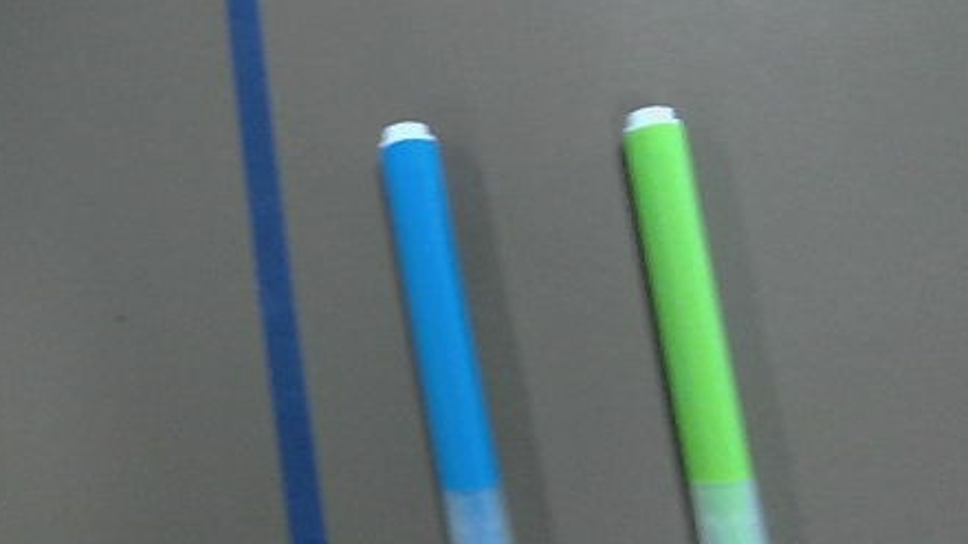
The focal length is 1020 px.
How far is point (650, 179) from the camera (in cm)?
26.9
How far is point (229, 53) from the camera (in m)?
0.304
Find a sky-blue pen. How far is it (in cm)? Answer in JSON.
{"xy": [458, 419], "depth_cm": 26.0}
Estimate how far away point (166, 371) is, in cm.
28.4
